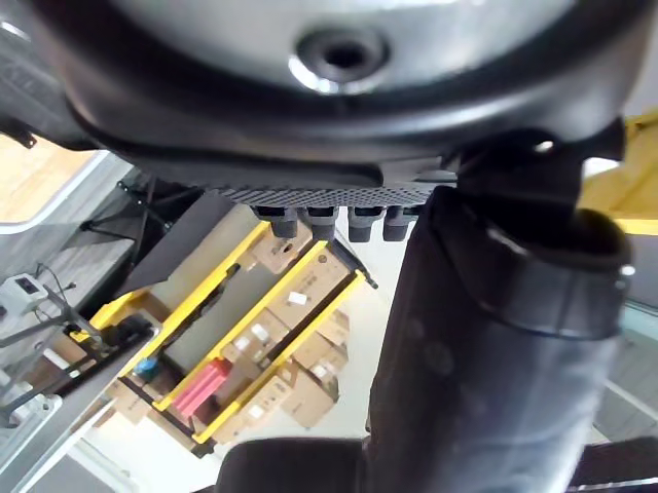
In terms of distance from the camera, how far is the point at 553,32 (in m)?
0.038

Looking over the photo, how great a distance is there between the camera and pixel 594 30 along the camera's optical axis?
36mm

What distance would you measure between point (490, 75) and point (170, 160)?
5.3 centimetres

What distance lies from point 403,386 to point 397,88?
53mm

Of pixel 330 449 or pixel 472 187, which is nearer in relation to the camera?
pixel 472 187

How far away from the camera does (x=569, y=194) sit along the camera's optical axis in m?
0.046

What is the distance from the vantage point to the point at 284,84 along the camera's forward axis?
43 mm

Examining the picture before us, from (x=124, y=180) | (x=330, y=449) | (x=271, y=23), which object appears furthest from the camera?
(x=124, y=180)

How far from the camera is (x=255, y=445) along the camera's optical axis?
0.271 feet

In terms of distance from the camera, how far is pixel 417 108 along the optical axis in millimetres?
44

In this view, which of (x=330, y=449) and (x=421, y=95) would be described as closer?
(x=421, y=95)

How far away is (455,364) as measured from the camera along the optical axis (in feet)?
0.170

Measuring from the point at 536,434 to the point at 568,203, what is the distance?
0.125 feet

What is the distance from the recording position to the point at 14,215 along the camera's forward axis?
489 millimetres

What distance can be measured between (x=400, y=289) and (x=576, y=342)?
0.106 feet

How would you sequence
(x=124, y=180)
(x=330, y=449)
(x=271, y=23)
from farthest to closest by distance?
(x=124, y=180)
(x=330, y=449)
(x=271, y=23)

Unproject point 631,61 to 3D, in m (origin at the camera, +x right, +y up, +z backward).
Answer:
(0.037, 0.026, -0.039)

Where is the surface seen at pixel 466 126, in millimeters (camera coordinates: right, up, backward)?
(18, 20, -46)

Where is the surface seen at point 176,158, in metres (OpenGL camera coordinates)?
(-0.030, 0.019, -0.055)

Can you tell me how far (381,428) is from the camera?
2.74 inches

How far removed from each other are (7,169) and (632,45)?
631 mm

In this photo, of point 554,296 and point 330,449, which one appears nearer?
point 554,296

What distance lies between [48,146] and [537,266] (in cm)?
63.6
